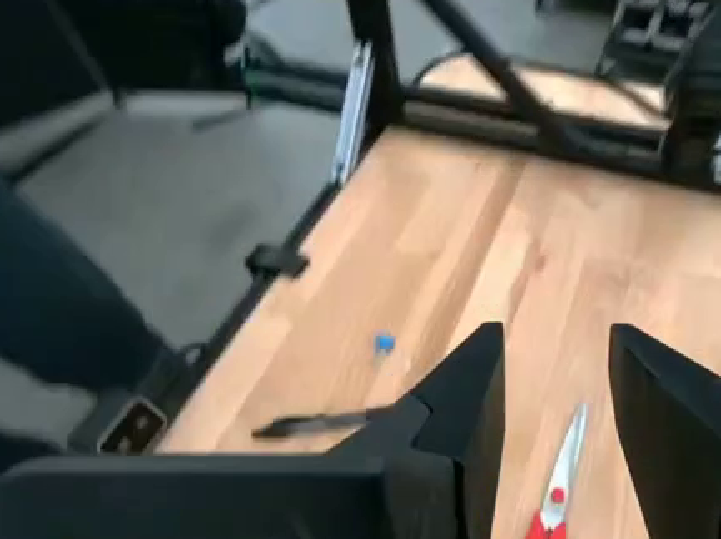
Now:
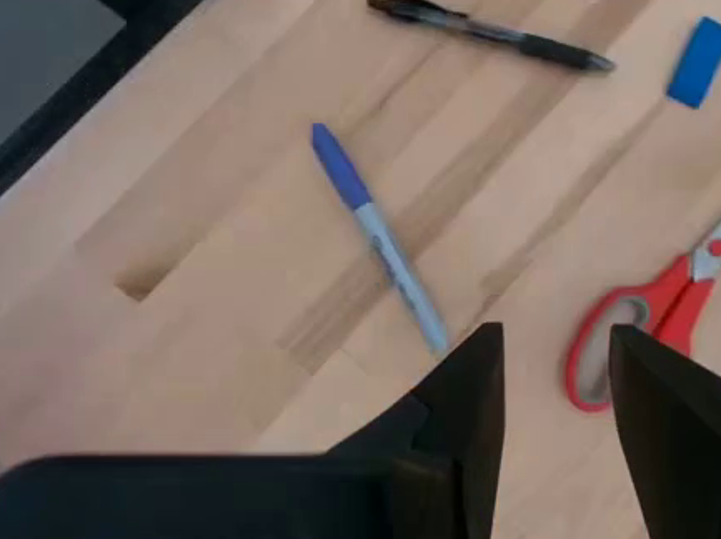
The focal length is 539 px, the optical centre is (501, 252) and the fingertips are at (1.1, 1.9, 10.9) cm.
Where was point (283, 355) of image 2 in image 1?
out of view
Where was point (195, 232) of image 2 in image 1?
out of view
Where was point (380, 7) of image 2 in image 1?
[261, 434]
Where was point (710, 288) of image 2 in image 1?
[565, 531]
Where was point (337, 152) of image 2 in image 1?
out of view
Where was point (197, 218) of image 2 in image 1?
out of view
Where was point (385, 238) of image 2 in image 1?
out of view
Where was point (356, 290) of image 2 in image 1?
out of view
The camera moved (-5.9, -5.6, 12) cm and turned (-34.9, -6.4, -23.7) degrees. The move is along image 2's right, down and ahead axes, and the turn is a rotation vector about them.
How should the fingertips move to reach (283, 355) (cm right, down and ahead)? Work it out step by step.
In image 1: out of view, so can't triangulate
Estimated depth ≈ 28.8 cm
Right of the camera = (x − centre x) × depth ÷ focal length = (283 − 501) × 28.8 ÷ 539 = -11.6 cm
Down from the camera = (y − centre y) × depth ÷ focal length = (355 − 252) × 28.8 ÷ 539 = 5.5 cm
From the fingertips = (right, down, depth) − fingertips = (-11.6, 5.5, 28.8) − (1.1, 1.9, 10.9) = (-12.7, 3.6, 17.9) cm
Is that point where the fingertips would close? no
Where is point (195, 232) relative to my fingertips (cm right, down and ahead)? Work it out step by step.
In image 1: out of view, so can't triangulate
Estimated depth ≈ 28.9 cm
Right of the camera = (x − centre x) × depth ÷ focal length = (195 − 501) × 28.9 ÷ 539 = -16.4 cm
Down from the camera = (y − centre y) × depth ÷ focal length = (232 − 252) × 28.9 ÷ 539 = -1.1 cm
From the fingertips = (right, down, depth) − fingertips = (-16.4, -1.1, 28.9) − (1.1, 1.9, 10.9) = (-17.5, -3.0, 18.0) cm
Is that point where the fingertips would close? no
